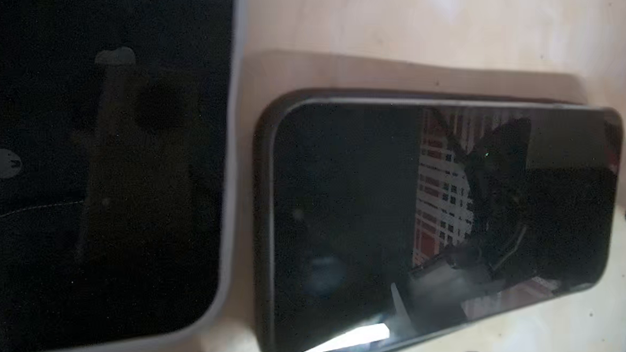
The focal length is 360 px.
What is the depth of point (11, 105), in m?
0.064
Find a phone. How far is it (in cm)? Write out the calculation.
Location: (434, 209)
Edges: (438, 97), (438, 334)
Size in pixels = 334 - 97 = 237 px
Physical size ≈ 7.3 cm
Depth = focal length × physical size / size in pixels = 360 × 7.3 / 237 = 11.1 cm
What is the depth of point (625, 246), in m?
0.196
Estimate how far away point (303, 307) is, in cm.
9.7
